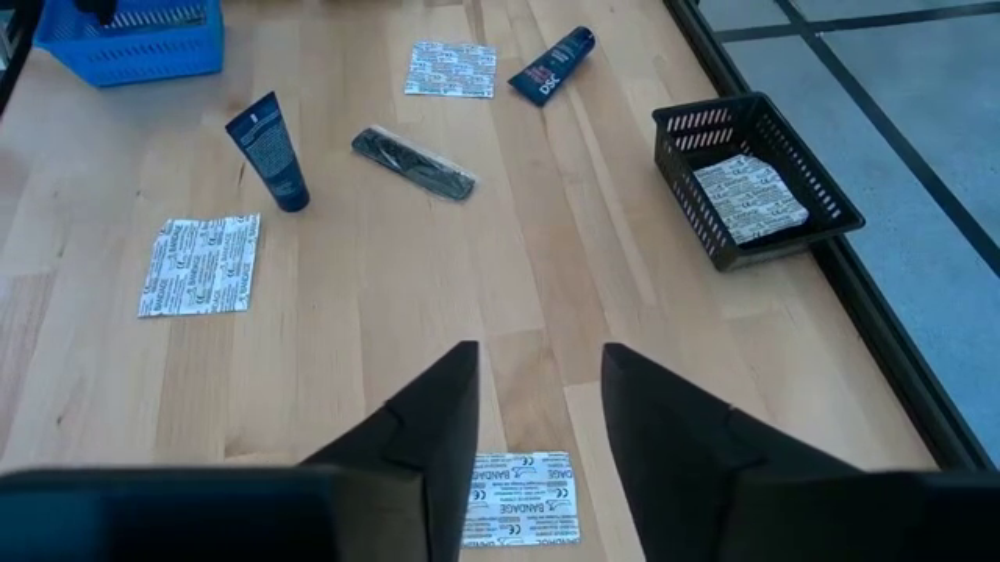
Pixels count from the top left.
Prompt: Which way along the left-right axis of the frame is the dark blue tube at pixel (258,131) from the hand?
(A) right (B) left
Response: B

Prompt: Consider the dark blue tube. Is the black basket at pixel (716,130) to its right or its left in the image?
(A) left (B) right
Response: B

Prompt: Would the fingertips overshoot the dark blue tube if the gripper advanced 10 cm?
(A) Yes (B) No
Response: B

